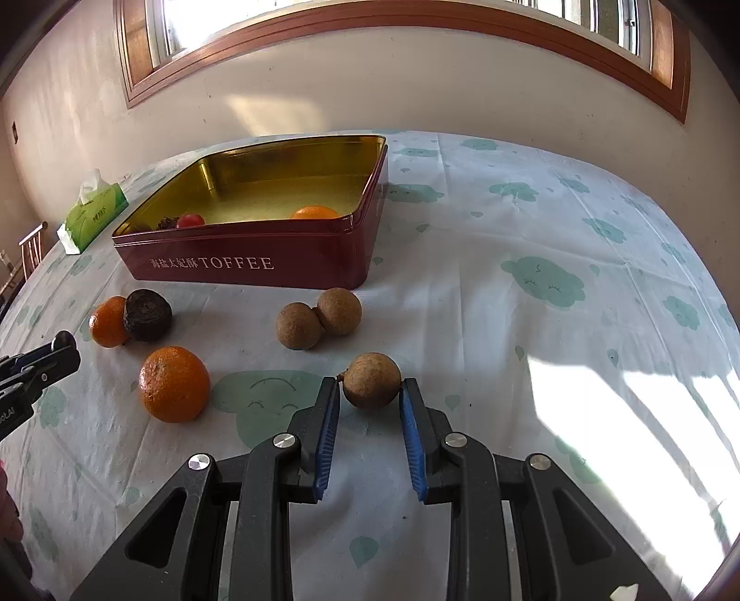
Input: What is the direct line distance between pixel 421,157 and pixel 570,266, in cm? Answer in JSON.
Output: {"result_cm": 23.6}
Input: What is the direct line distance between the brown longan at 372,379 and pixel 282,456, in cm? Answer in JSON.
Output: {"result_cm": 5.1}
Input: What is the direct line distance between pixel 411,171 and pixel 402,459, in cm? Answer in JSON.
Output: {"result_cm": 29.4}
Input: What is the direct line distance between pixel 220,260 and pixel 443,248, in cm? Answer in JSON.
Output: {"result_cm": 15.7}
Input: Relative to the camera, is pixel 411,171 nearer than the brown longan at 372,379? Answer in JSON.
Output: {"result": false}
